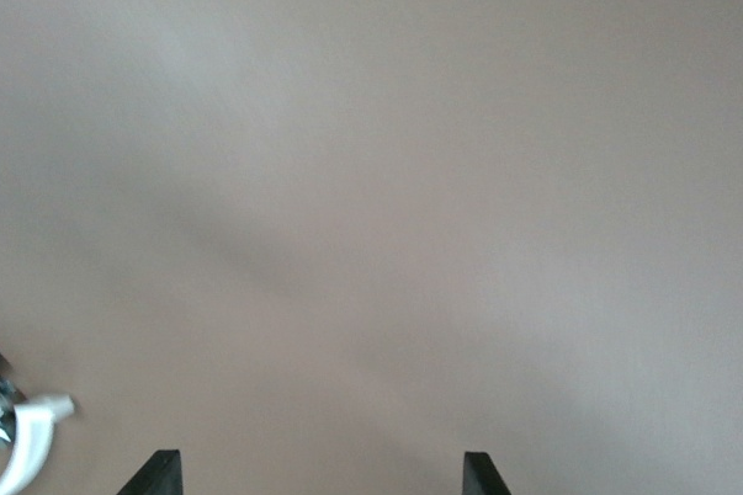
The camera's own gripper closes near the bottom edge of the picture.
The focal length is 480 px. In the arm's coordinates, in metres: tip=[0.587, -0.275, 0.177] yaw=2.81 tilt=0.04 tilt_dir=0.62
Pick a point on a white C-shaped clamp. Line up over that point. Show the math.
White C-shaped clamp: at (37, 416)
Going straight down, the gripper lands at: (344, 355)
Gap right in the image ≈ -0.218 m
Gap up in the image ≈ -0.038 m
Image right, in the arm's axes = (cos(yaw), sin(yaw)) = (cos(2.81), sin(2.81)) = (-0.946, 0.326)
Image up, in the arm's axes = (-sin(yaw), cos(yaw)) = (-0.326, -0.946)
Move = gap right · image right + gap up · image up = -0.218 · (-0.946, 0.326) + (-0.038) · (-0.326, -0.946) = (0.219, -0.035) m
New position = tip + move = (0.587, -0.275) + (0.219, -0.035) = (0.806, -0.310) m
Length of the move = √(0.219² + (-0.035)²) = 0.222 m
Already lined up (within 0.02 m)? 0.222 ≥ 0.02, so no
